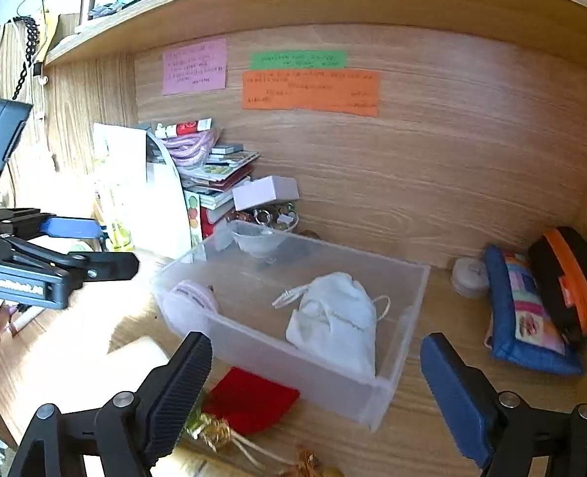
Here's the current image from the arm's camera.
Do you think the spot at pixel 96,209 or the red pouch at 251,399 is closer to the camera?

The red pouch at 251,399.

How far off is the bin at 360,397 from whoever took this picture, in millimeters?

198 mm.

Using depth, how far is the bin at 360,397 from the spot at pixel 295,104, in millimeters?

376 mm.

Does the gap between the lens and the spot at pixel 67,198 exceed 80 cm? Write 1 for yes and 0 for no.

0

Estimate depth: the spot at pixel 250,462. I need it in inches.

7.6 in.

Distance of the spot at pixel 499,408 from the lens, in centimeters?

5.6 cm.

